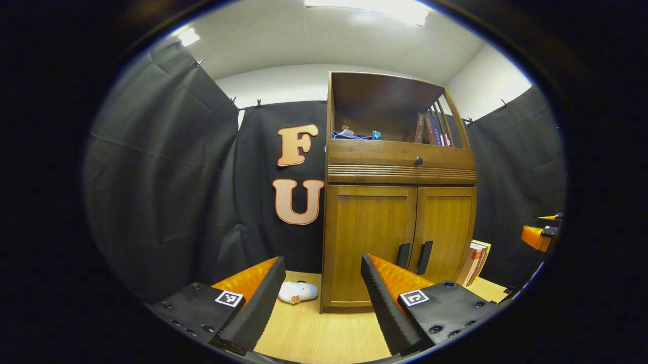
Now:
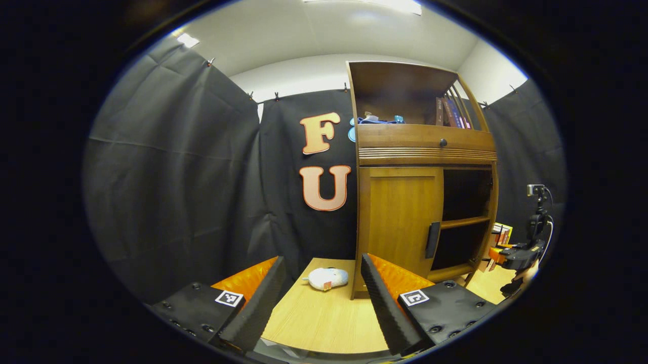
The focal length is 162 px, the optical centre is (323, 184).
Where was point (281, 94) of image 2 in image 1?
[264, 101]
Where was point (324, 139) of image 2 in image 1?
[300, 151]
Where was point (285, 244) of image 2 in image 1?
[256, 255]
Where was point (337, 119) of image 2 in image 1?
[315, 132]
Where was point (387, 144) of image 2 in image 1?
[356, 162]
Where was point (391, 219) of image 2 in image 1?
[356, 239]
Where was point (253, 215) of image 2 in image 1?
[223, 224]
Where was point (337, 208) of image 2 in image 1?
[309, 222]
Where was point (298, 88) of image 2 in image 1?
[281, 97]
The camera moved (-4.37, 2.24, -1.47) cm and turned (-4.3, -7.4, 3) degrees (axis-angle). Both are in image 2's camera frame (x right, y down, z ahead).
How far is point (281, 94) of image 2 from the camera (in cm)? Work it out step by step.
Same point in image 1: (264, 101)
Lens distortion: too large to triangulate
Estimated depth ≈ 127.9 cm
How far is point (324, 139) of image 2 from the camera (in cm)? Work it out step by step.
Same point in image 1: (300, 151)
Lens distortion: too large to triangulate
Estimated depth ≈ 116.4 cm
